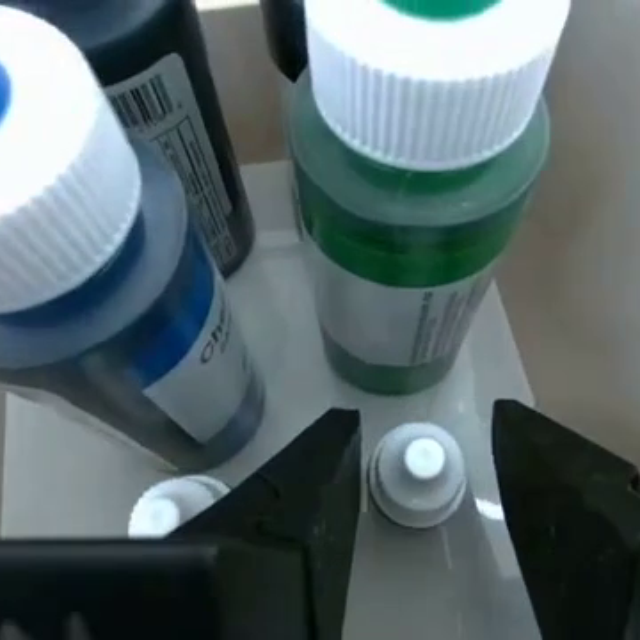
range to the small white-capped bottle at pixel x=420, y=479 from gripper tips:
11 mm.
